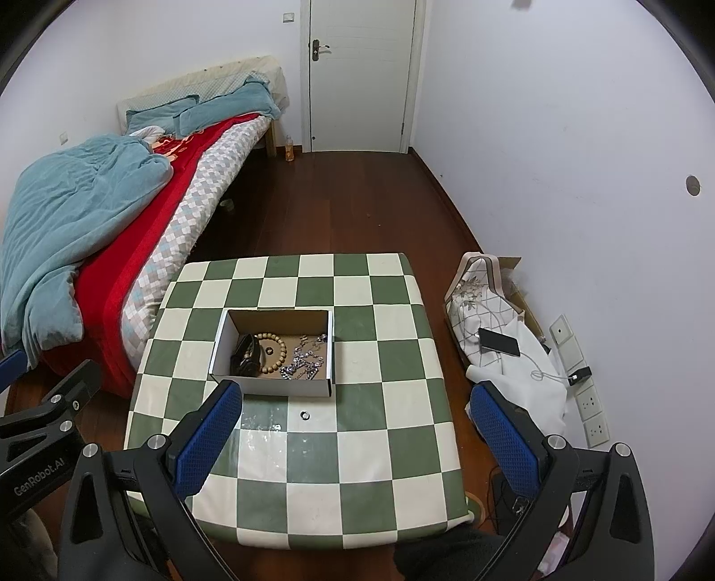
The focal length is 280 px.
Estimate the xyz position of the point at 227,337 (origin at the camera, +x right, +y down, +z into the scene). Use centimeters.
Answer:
(-21.3, 5.6, 42.1)

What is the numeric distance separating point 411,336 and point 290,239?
1048 millimetres

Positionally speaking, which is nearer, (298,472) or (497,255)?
(298,472)

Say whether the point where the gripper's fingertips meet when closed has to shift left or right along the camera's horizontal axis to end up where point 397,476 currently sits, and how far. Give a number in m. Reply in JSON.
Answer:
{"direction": "right", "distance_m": 0.060}

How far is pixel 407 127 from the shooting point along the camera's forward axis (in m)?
2.014

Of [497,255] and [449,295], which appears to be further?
[497,255]

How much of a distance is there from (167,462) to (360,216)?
5.116 feet

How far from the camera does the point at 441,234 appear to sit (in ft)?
4.817

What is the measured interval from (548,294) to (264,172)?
2025 mm

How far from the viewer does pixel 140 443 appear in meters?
0.322

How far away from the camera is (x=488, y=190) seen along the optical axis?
1126 millimetres

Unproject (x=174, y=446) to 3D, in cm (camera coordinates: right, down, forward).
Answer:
(-5.6, 4.5, 6.4)

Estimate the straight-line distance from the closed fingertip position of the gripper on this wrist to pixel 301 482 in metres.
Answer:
0.308

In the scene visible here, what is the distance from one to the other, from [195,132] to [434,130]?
162.8cm

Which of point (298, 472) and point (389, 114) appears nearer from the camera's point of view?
point (298, 472)

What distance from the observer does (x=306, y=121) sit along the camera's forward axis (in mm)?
1919

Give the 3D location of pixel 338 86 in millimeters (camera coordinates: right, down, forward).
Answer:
(-141, -1733, 1687)

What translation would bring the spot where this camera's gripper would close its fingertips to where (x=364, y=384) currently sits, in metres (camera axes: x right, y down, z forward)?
(0.013, 0.095, 0.308)

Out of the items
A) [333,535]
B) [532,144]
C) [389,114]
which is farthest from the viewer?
[389,114]

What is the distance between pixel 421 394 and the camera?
16.87 inches

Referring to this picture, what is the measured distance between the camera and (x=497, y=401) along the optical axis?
0.091 metres

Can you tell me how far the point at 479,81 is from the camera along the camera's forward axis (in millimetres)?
948

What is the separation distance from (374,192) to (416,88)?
3.642ft

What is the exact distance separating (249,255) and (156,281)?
2.436 feet

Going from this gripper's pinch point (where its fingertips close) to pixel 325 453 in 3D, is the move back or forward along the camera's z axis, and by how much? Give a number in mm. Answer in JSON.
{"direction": "forward", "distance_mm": 233}

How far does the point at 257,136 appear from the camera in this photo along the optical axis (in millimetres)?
1358

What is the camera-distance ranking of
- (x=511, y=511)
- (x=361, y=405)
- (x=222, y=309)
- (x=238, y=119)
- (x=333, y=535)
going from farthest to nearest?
(x=238, y=119)
(x=511, y=511)
(x=222, y=309)
(x=361, y=405)
(x=333, y=535)
